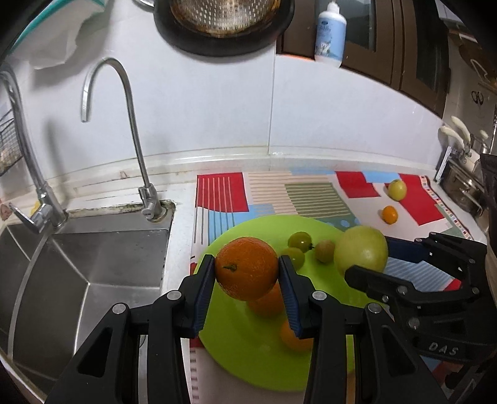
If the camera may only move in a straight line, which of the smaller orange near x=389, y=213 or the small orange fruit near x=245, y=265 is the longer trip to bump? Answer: the smaller orange
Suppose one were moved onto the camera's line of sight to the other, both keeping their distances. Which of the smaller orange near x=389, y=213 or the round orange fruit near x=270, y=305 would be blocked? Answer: the smaller orange
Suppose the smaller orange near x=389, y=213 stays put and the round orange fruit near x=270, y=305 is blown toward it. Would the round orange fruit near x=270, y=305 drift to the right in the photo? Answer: yes
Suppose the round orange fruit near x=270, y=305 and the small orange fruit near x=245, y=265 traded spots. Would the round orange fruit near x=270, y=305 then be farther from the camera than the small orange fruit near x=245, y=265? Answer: no
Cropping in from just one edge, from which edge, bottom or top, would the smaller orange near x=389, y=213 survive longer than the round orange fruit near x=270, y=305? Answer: bottom
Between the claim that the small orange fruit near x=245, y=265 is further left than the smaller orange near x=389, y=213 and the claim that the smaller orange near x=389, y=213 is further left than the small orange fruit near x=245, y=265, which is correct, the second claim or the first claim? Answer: the first claim
